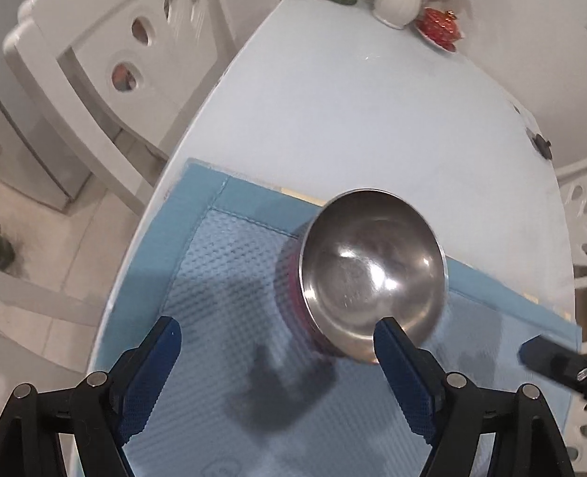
- Need to know the nearer one: pixel [455, 332] or pixel [497, 234]. Reply in plain English.
- Pixel [455, 332], by the look of it.
- Compared with pixel [232, 386], is pixel [255, 88] farther from the camera?
- yes
- How far is pixel [140, 50] from me, looking through this camera? Reply in plain English.
- It's about 200 millimeters away.
- Depth of pixel [509, 147] from the viewer? Reply in plain English.
- Somewhere near 385 millimeters.
- Tell me if pixel [228, 221] is beyond 100 millimeters from the camera.
- yes
